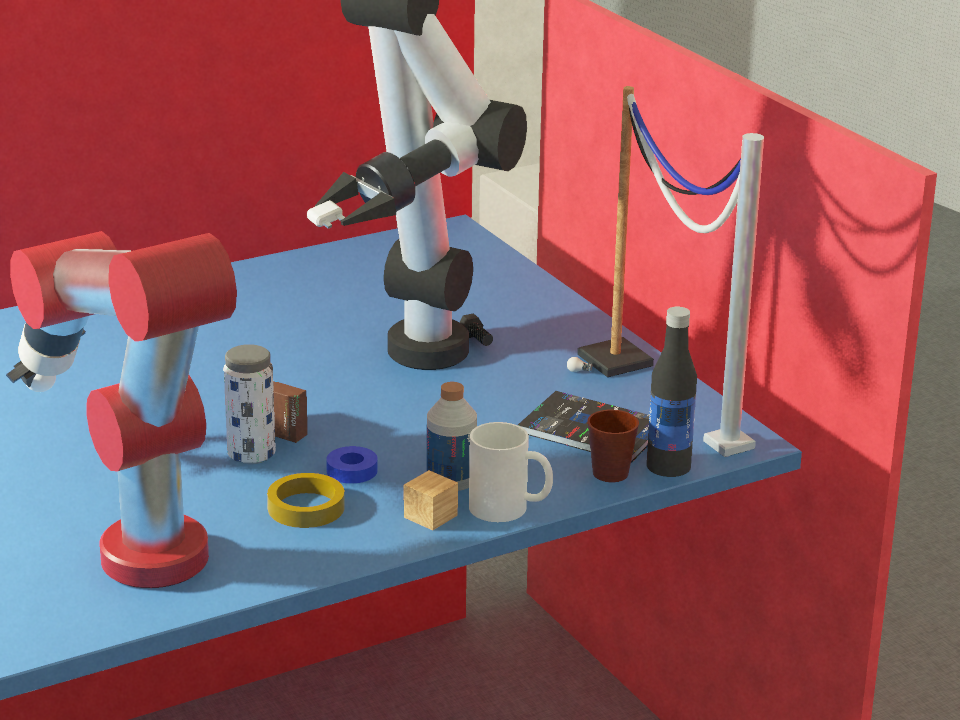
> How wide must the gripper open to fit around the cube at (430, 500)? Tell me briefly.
For the cube at (430, 500), the width is 0.07 meters.
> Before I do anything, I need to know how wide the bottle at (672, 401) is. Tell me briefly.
A grasp on the bottle at (672, 401) requires a jaw opening of about 0.06 meters.
